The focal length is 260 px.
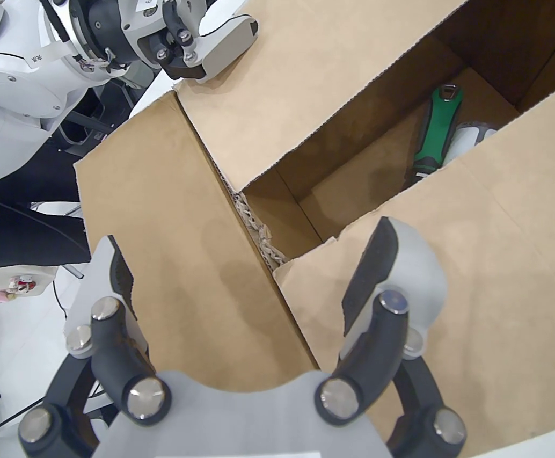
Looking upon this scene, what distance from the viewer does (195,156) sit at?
190 mm

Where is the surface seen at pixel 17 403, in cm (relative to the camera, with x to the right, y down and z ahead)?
(-148.3, 101.2, 132.4)

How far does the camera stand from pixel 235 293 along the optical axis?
0.17m

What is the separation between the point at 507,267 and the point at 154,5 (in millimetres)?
262

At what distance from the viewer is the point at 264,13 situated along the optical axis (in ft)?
0.56

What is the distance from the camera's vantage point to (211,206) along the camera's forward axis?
0.18 m

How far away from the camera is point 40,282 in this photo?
1.07 metres

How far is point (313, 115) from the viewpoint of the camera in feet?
0.51

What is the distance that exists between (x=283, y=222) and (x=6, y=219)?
710 millimetres

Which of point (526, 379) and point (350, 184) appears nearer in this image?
point (526, 379)

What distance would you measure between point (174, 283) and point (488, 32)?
0.31 meters

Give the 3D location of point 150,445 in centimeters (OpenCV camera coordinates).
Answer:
(-2.6, 4.4, 5.2)

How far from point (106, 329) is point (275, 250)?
12.2 centimetres

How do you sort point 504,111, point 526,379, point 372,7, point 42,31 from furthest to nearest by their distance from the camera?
point 504,111 > point 42,31 > point 372,7 > point 526,379

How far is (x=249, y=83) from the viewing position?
0.577ft

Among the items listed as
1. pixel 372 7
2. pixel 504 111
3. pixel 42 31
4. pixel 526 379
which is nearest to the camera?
pixel 526 379

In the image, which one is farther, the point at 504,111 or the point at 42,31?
the point at 504,111

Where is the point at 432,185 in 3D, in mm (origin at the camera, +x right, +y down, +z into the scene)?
(72, -19, 123)

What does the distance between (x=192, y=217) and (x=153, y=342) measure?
88mm

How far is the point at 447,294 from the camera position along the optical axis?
0.12 meters

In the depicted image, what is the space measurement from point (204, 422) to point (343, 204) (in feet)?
0.86

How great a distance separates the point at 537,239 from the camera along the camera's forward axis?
10.6cm
